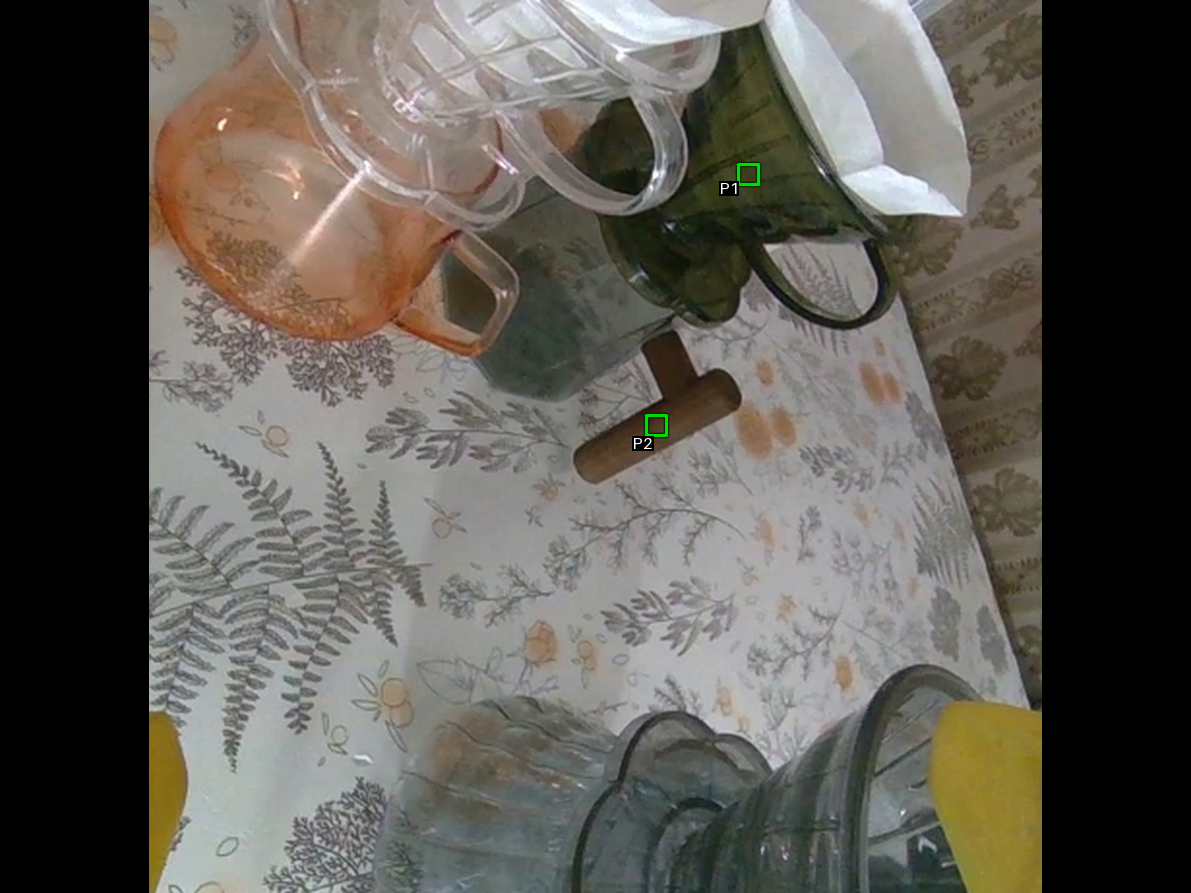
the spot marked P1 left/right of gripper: right
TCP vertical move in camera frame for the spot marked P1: up
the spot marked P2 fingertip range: 22.7 cm
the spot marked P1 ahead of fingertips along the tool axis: 18.4 cm
